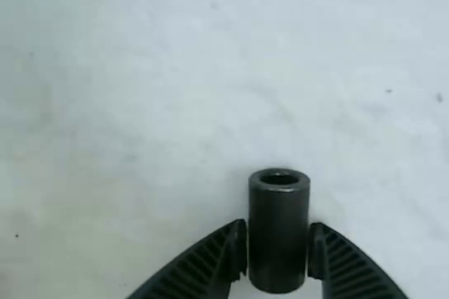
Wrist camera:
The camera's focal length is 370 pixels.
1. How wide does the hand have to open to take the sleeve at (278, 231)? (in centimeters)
2.0cm
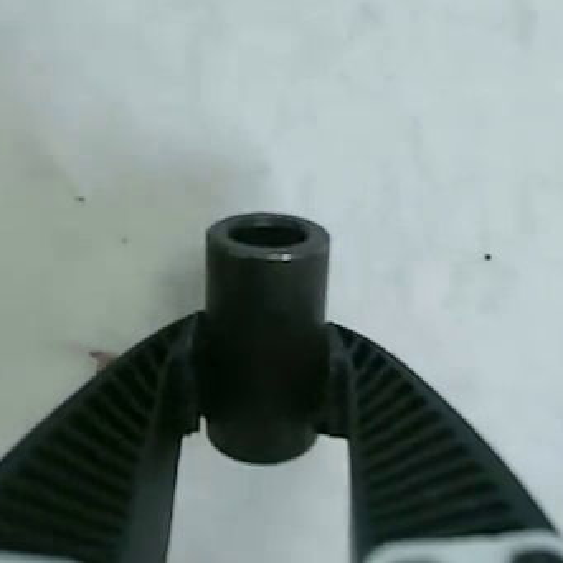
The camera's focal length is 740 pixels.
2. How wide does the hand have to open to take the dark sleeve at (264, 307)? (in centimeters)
2.2cm
